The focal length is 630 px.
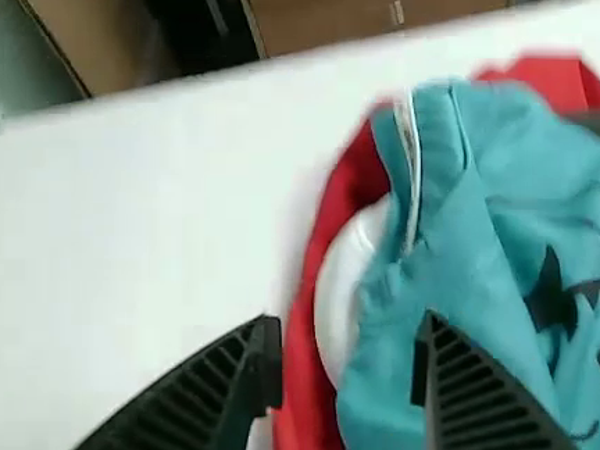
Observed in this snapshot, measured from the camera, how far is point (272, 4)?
128.9 centimetres

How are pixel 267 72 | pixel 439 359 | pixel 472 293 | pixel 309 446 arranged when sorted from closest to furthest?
1. pixel 439 359
2. pixel 472 293
3. pixel 309 446
4. pixel 267 72

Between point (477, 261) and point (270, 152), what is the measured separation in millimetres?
227

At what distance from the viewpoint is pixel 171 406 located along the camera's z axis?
0.326 ft

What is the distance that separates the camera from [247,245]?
0.37 m

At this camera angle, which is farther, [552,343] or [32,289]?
[32,289]

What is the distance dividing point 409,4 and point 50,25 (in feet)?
2.27

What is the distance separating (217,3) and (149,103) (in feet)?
4.57

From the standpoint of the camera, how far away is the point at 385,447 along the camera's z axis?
220 millimetres

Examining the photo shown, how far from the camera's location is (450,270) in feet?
0.75

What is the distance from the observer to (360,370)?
0.23 m

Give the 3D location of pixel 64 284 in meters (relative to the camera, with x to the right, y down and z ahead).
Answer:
(-0.140, 0.035, 0.379)

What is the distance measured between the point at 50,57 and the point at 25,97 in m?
0.14

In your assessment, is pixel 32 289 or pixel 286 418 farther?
pixel 32 289

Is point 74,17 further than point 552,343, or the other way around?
point 74,17

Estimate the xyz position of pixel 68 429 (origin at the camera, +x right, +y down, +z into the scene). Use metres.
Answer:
(-0.114, 0.101, 0.311)

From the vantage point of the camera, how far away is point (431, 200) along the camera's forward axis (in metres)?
0.25

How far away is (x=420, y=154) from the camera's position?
10.37 inches

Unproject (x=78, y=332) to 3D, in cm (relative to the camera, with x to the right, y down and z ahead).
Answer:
(-12.2, 6.0, 35.0)

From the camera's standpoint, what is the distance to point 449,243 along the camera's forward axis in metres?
0.23

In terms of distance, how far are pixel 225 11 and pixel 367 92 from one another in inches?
57.90

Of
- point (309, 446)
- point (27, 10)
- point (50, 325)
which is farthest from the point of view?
point (27, 10)

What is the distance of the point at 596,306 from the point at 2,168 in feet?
1.40
